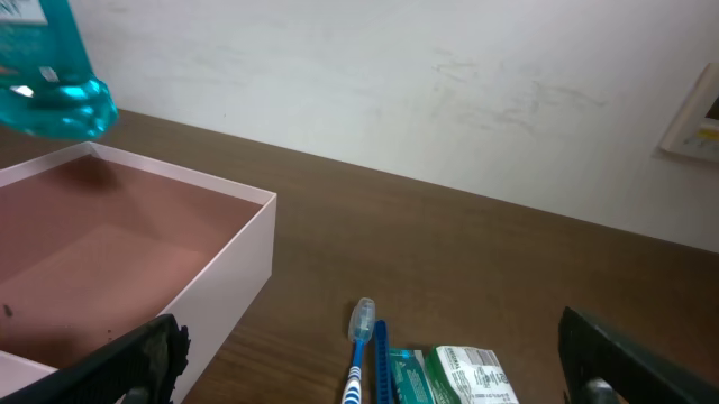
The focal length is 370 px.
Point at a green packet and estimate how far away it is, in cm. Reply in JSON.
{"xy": [406, 359], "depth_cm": 29.3}
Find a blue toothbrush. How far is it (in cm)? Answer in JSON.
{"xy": [363, 313], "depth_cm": 31.2}
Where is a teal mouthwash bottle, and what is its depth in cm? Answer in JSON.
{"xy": [56, 101], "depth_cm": 21.4}
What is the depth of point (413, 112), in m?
0.581
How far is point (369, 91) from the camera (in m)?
0.581
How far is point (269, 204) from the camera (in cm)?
30.5
